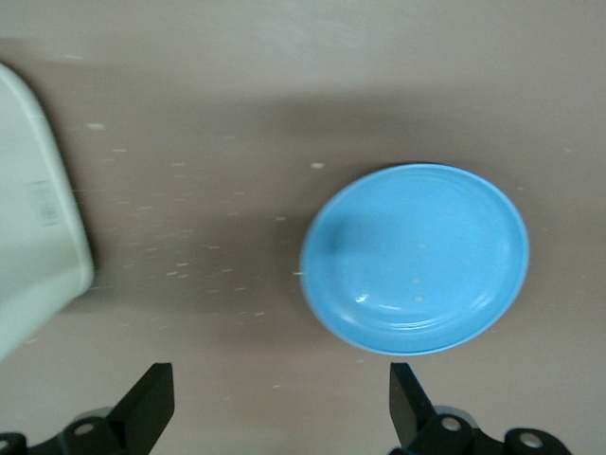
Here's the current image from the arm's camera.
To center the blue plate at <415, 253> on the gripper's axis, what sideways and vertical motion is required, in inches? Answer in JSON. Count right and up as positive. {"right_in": 4.4, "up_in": 1.0}
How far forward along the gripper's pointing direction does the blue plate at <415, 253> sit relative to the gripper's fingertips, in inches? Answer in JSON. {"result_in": 7.3}
